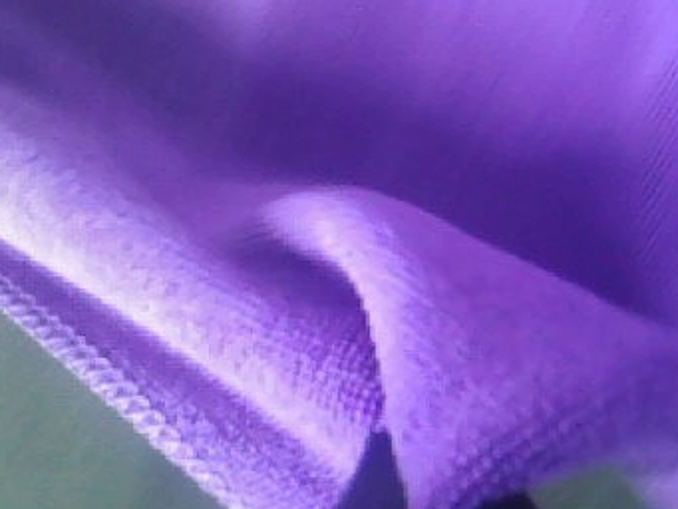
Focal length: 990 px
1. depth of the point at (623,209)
approx. 7.1 inches
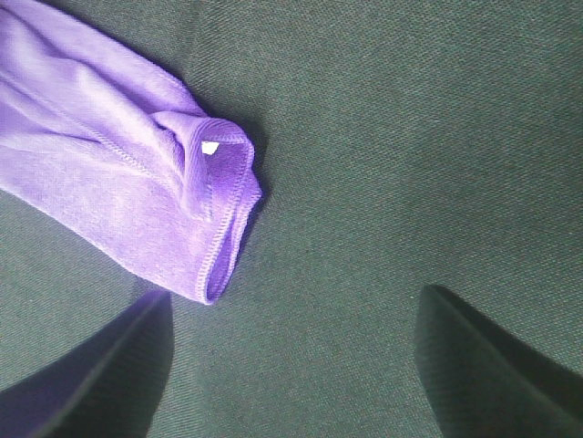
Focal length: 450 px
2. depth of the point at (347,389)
approx. 11.0 inches
